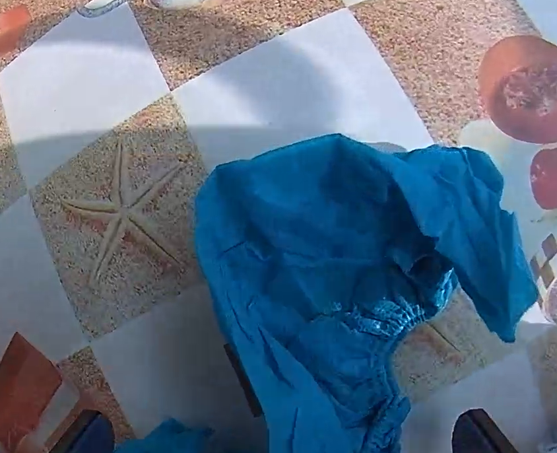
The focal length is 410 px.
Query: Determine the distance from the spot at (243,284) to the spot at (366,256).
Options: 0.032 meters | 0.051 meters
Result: 0.032 meters
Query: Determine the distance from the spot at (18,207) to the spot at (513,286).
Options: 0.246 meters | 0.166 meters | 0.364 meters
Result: 0.166 meters
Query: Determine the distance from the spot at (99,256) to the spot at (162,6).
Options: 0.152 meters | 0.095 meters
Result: 0.095 meters
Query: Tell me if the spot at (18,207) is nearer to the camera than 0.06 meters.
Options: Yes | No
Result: No
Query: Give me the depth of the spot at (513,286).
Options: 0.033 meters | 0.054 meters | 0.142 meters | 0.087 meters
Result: 0.087 meters
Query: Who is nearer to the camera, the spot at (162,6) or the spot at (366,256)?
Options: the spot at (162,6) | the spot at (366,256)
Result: the spot at (366,256)
